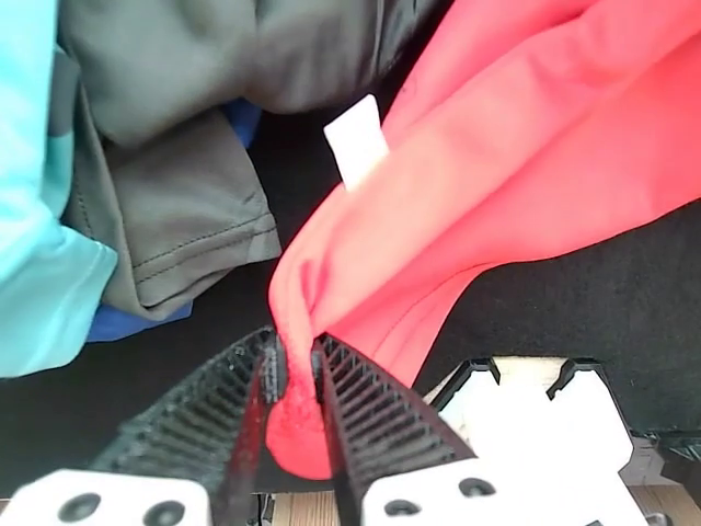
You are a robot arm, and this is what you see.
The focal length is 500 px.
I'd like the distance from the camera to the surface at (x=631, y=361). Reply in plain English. Measured from the camera, the surface at (x=631, y=361) is 26.9 centimetres away.
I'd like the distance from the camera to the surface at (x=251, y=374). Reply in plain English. Measured from the camera, the surface at (x=251, y=374) is 11.0 centimetres away.
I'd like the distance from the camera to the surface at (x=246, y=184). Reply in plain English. Measured from the camera, the surface at (x=246, y=184) is 19.5 centimetres away.
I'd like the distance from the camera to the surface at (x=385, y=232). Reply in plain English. Measured from the camera, the surface at (x=385, y=232) is 14.6 centimetres away.
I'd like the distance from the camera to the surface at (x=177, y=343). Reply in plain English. Measured from the camera, the surface at (x=177, y=343) is 26.2 centimetres away.
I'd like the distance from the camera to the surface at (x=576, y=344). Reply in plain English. Measured from the camera, the surface at (x=576, y=344) is 26.5 centimetres away.
